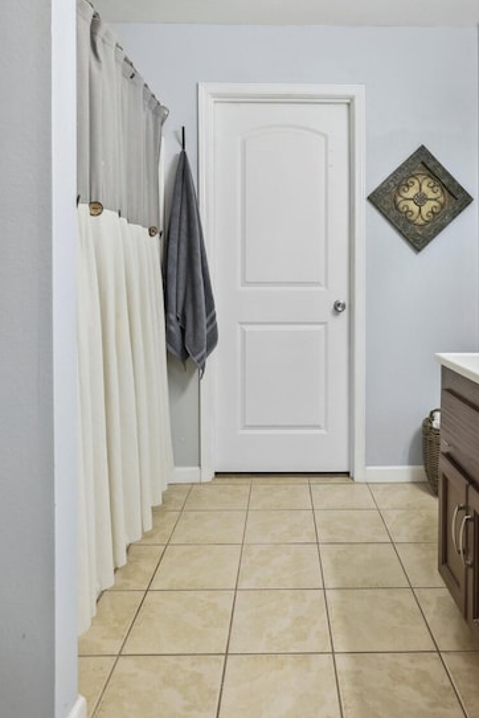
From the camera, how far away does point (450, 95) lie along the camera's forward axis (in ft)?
9.07

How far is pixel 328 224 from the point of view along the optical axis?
2.95 meters

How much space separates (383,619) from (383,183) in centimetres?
196

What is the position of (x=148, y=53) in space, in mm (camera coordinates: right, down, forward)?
(-453, -1534, 2820)

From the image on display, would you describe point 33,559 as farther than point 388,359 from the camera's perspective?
No

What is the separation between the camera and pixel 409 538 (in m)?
2.40

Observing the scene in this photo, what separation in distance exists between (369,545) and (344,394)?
905 millimetres

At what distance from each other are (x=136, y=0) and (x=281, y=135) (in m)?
0.91

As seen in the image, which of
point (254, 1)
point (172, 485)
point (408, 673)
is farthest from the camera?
point (172, 485)

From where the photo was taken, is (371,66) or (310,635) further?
(371,66)

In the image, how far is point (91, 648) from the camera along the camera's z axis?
1825 mm

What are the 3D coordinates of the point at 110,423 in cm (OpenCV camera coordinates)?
(-42, 20, 204)

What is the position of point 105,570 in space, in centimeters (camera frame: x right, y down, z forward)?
(-41, 66, 199)

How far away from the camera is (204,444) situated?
307cm

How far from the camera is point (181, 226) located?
111 inches

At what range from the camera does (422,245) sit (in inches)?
113

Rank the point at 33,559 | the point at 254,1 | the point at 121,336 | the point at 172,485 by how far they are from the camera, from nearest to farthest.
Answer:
the point at 33,559
the point at 121,336
the point at 254,1
the point at 172,485

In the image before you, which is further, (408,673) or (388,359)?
(388,359)

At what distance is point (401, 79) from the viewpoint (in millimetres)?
2767

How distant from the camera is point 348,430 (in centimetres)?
310

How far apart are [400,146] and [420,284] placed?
72 cm

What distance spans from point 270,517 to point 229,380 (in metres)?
0.75

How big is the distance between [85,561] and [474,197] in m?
2.37
